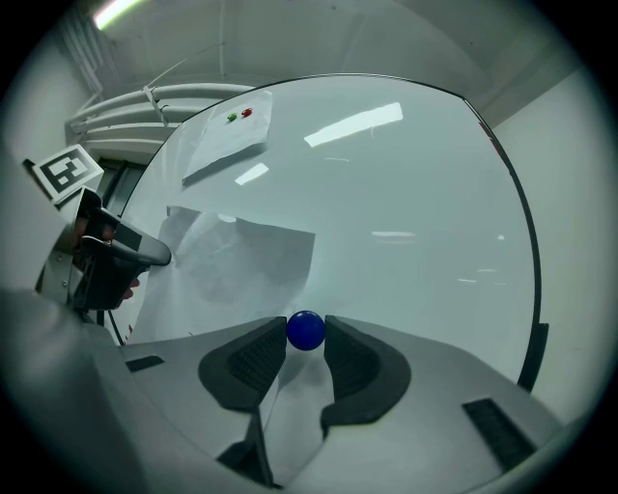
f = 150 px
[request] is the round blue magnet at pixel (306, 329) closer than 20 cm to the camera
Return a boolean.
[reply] true
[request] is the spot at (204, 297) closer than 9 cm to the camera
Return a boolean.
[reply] false
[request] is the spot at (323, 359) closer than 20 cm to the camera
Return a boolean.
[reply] true
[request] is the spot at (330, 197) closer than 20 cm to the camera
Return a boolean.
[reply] true
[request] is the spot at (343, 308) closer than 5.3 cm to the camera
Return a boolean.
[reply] false
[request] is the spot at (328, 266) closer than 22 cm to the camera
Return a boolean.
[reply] true
